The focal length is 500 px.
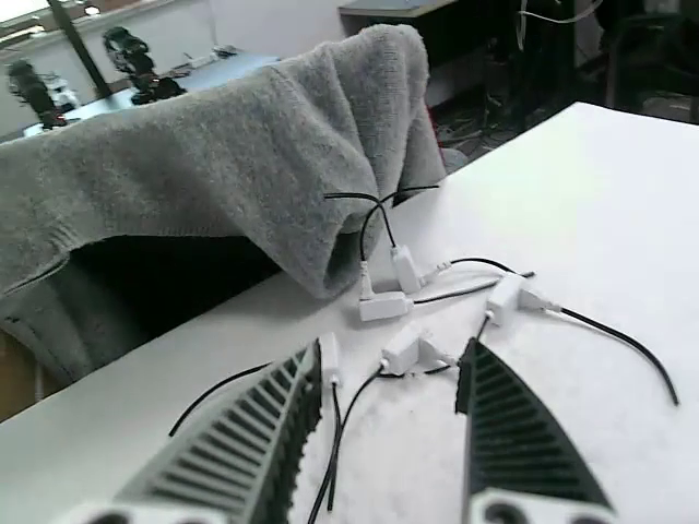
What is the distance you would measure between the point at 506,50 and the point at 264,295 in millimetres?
1840

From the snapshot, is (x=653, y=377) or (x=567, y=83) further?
(x=567, y=83)

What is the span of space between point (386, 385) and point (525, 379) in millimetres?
114

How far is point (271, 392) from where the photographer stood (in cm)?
11.0

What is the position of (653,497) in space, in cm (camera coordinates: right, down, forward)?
(20.1, 15.5, 31.5)

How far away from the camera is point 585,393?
0.379 meters

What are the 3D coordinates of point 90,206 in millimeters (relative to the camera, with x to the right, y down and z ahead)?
(-244, -48, 487)

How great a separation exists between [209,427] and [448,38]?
223.3cm

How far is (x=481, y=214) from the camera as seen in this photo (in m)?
0.571

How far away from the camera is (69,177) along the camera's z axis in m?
0.473

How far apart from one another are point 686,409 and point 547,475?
1.142 ft

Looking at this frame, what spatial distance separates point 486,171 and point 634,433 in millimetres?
367

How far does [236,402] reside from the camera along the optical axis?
0.345 feet

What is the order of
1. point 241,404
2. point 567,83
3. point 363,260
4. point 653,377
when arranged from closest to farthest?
1. point 241,404
2. point 653,377
3. point 363,260
4. point 567,83

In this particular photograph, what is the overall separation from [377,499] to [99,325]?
1.335 feet

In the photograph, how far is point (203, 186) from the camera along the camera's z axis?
45.5cm

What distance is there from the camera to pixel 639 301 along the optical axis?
43.0 cm

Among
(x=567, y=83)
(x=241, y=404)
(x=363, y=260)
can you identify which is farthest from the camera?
(x=567, y=83)

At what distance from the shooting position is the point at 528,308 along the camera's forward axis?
1.487 ft

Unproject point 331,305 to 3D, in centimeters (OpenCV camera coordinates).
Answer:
(-0.8, 5.2, 51.7)

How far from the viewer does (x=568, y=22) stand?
184.8 cm

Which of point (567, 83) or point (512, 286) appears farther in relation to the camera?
point (567, 83)
